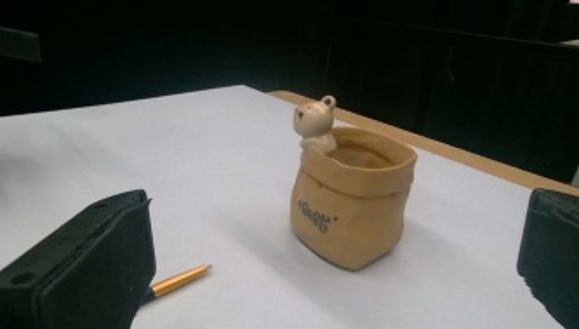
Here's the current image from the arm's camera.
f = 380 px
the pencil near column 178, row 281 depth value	9 inches
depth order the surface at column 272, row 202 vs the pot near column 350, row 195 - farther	The surface at column 272, row 202
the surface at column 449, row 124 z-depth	73 inches
